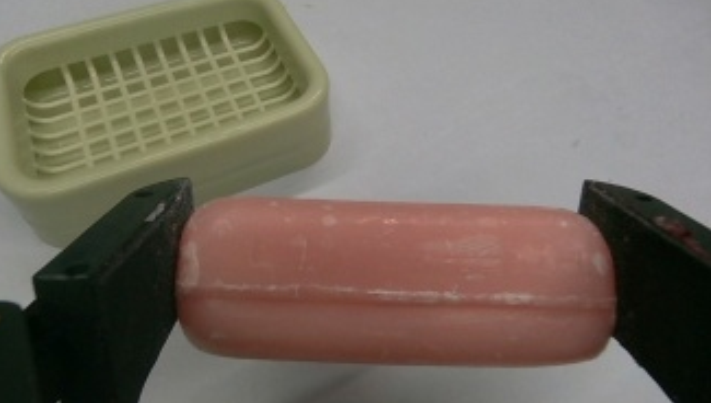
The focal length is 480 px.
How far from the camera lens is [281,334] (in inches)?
3.11

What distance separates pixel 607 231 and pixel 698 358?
0.02 meters

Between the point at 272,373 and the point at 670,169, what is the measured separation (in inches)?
7.47

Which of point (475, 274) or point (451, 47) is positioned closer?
point (475, 274)

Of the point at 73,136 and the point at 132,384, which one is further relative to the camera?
the point at 73,136

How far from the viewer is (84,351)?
6.4 cm

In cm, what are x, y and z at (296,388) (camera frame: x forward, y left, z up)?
(15.4, 1.9, -6.0)

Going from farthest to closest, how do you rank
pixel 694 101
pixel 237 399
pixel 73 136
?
pixel 694 101 → pixel 73 136 → pixel 237 399

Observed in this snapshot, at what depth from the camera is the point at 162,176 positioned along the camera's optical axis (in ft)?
0.54

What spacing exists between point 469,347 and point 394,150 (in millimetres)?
136

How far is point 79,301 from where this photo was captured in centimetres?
6.2

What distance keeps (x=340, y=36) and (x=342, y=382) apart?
16.9 centimetres

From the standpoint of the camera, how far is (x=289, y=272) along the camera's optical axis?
79mm

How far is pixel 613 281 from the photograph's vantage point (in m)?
0.08

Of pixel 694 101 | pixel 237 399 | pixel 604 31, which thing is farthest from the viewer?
pixel 604 31

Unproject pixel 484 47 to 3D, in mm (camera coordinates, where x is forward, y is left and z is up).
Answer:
(248, -68, 81)

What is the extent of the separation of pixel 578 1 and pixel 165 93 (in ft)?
0.77

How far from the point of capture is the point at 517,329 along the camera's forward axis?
0.08 meters

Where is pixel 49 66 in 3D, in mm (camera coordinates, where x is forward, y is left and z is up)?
(189, 127, 56)

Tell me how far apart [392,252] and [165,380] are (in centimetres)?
11.1

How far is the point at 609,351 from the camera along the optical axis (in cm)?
16.9

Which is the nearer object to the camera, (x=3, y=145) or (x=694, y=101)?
(x=3, y=145)

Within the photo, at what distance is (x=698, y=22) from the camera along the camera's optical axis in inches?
10.73
